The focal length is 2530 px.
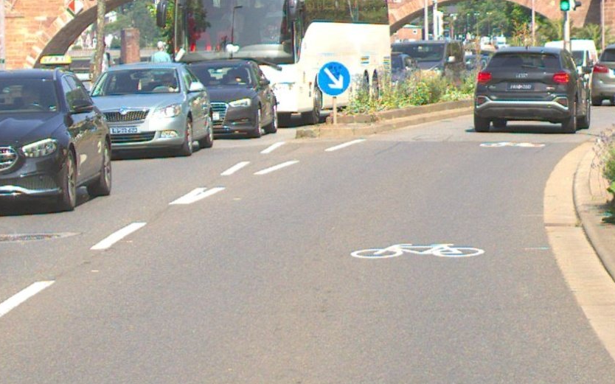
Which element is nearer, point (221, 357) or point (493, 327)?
point (221, 357)

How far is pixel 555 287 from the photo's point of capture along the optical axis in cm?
1628

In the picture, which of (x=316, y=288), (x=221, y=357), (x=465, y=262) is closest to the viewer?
(x=221, y=357)

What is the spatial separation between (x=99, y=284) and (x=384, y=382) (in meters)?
6.11

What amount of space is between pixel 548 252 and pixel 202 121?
19.5 meters

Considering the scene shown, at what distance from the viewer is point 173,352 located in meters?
13.3

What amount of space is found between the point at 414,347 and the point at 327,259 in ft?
19.5

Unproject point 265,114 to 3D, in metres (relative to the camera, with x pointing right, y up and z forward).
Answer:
(-0.75, 1.37, 44.96)

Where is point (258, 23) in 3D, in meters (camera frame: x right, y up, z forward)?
(-1.03, 3.52, 53.07)

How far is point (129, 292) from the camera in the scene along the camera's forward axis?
16.7 metres

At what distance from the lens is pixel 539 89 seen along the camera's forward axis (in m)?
42.8

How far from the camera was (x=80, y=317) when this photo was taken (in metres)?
15.3

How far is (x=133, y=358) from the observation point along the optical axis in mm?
12959

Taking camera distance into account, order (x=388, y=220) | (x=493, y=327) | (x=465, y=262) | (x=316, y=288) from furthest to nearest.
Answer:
(x=388, y=220), (x=465, y=262), (x=316, y=288), (x=493, y=327)

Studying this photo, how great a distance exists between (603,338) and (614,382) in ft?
5.66

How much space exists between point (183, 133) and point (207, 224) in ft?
47.4

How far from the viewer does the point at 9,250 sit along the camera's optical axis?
2104 centimetres

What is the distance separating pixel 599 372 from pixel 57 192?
46.1ft

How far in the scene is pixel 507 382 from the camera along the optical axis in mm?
11726

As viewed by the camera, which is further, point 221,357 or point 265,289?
point 265,289

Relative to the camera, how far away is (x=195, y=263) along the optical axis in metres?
19.0

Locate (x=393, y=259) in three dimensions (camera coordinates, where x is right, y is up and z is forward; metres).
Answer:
(0.64, -0.50, 18.80)
